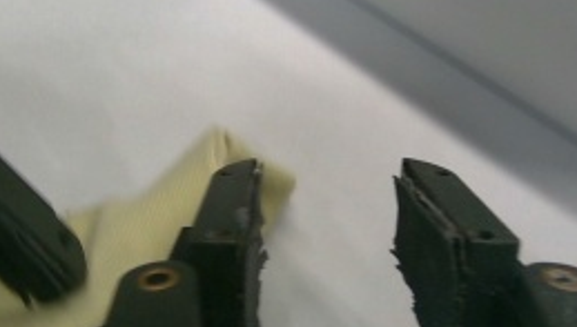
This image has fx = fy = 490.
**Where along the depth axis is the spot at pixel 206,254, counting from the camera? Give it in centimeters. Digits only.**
7.3

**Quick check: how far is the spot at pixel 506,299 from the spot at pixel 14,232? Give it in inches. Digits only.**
4.2

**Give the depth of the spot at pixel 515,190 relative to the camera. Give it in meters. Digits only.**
0.164

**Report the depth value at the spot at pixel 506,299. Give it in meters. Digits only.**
0.072

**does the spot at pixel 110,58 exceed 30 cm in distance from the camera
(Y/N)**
N

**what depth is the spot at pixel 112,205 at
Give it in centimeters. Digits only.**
14.6

